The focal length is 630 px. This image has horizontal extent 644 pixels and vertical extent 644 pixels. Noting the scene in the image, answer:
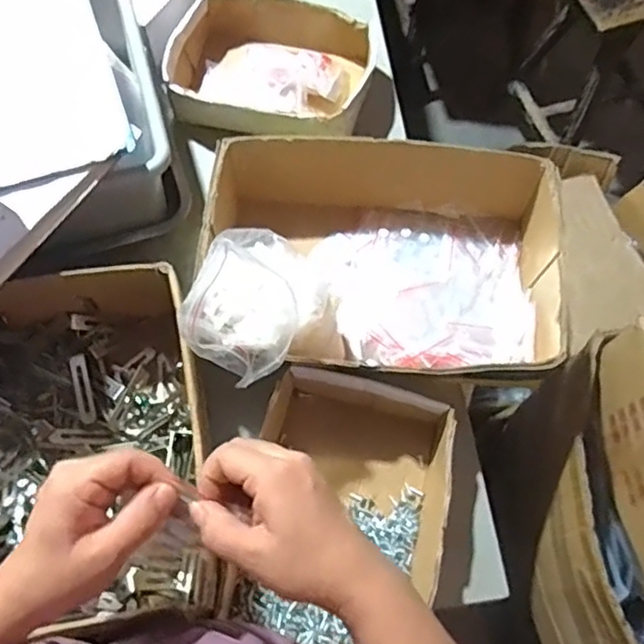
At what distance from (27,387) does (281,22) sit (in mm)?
532

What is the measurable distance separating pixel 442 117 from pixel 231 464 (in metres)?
1.596

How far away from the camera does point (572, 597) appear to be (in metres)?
0.612

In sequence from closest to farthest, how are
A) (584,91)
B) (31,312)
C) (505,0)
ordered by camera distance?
1. (31,312)
2. (584,91)
3. (505,0)

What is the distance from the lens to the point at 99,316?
0.652 metres

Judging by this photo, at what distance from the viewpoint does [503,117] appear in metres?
1.698

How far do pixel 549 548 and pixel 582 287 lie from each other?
73.2cm

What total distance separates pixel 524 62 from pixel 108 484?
4.930 feet

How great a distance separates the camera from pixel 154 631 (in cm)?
46.0

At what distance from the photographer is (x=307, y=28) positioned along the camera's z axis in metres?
0.790

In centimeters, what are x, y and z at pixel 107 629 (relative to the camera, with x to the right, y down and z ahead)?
(-15.8, 22.6, 46.2)

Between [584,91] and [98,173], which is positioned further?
[584,91]

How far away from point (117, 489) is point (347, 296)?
1.192 feet

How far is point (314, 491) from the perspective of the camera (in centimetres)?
36.6

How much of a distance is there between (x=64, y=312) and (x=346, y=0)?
0.561m

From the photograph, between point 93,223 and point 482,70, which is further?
point 482,70

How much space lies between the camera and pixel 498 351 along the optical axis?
634 millimetres

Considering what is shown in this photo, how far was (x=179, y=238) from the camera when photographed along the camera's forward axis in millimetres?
685

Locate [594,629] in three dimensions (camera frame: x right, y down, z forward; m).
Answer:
(0.251, 0.283, 0.581)

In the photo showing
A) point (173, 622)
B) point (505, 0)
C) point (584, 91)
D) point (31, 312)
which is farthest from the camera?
point (505, 0)

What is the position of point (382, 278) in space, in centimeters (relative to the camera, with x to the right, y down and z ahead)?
(6.6, -4.8, 68.8)

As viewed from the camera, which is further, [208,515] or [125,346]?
[125,346]

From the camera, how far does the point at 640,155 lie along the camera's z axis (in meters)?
1.611
